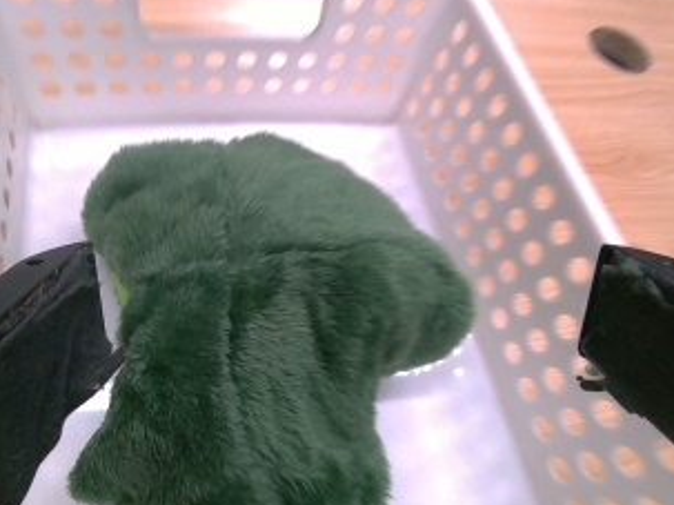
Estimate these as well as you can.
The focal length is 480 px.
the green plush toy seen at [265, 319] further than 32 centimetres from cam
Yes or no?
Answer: No
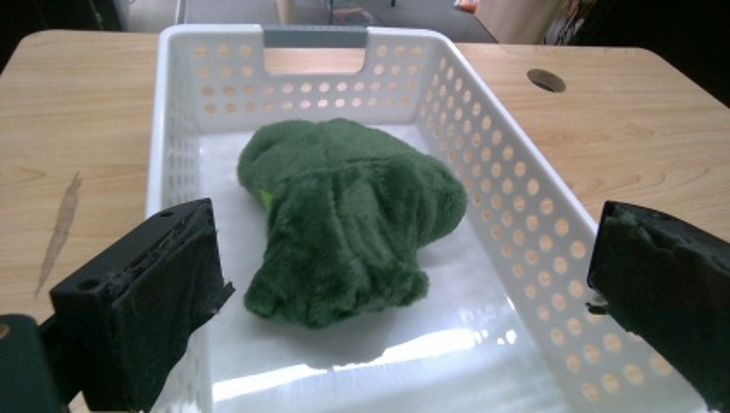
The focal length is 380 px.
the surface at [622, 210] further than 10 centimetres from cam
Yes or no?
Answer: No
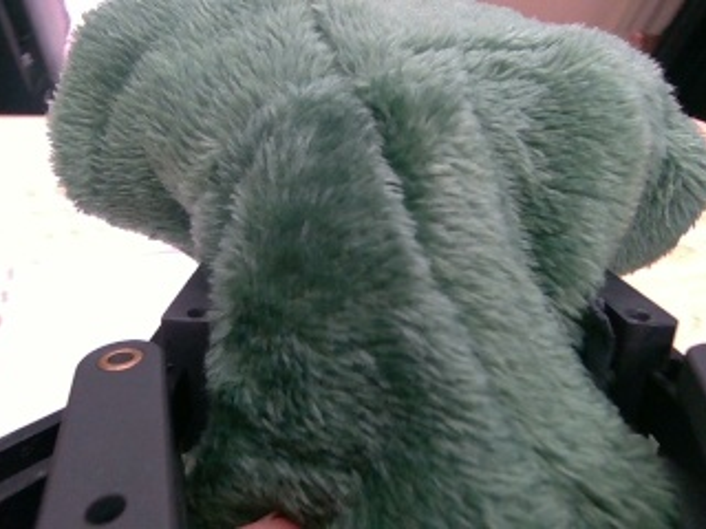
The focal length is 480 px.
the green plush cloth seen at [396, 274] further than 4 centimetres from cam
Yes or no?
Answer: Yes
